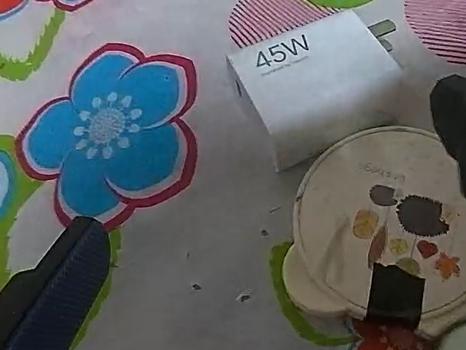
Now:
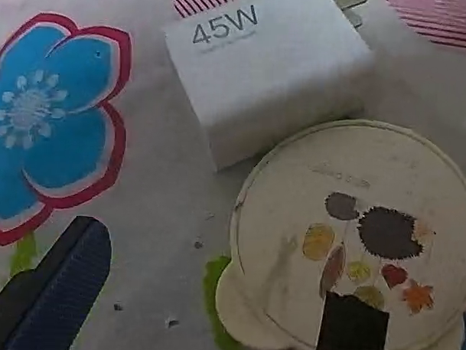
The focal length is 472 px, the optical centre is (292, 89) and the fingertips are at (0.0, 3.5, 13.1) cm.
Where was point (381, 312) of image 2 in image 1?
[418, 278]
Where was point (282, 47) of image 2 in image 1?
[329, 69]
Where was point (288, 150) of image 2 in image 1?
[338, 152]
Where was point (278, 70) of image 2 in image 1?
[327, 88]
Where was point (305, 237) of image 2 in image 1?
[355, 220]
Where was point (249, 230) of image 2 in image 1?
[308, 217]
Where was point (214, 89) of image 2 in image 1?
[276, 105]
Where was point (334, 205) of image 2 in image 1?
[377, 194]
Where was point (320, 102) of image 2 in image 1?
[362, 113]
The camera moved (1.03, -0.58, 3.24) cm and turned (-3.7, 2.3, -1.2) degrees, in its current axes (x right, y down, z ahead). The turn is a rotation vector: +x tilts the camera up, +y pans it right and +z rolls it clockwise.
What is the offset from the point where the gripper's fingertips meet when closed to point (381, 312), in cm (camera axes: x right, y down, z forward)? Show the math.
In image 1: (418, 278)
Lens distortion: noticeable, but triangulation still works here
Without the rotation = (418, 278) rotated by (3.7, -2.3, 1.2) degrees = (392, 244)
Disparity in y = 244 - 312 = -68 px
Pixels from centre = 244 - 89 = 155 px
Depth = (focal length * move down - pixels from centre * move ahead) / disparity = (472 * (-0.58) - 155 * 3.24) / (-68) = (-273.76 - 502.2) / (-68) = -775.96 / (-68) = 11.4 cm
Right of the camera ~ 2.4 cm
Down from the camera ~ 5.9 cm
Offset = (right, down, depth) - fingertips = (2.4, 5.9, 11.4) - (0.0, 3.5, 13.1) = (2.4, 2.4, -1.7) cm
Would closing now pinch that exact spot? no
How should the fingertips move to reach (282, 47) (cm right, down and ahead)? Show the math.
In image 1: (329, 69)
Lens distortion: small
Without the rotation = (329, 69) rotated by (3.7, -2.3, 1.2) degrees = (311, 39)
Disparity in x = 311 - 282 = 29 px
Pixels from centre = 311 - 292 = 19 px
Depth = (focal length * move right - pixels from centre * move ahead) / disparity = (472 * 1.03 - 19 * 3.24) / 29 = (486.16 - 61.56) / 29 = 424.6 / 29 = 14.6 cm
Right of the camera = (x - centre x) * depth / focal length = (282 - 292) * 14.6 / 472 = -0.3 cm
Down from the camera = (y - centre y) * depth / focal length = (47 - 89) * 14.6 / 472 = -1.3 cm
Offset = (right, down, depth) - fingertips = (-0.3, -1.3, 14.6) - (0.0, 3.5, 13.1) = (-0.3, -4.8, 1.5) cm
Would closing now pinch that exact spot? no
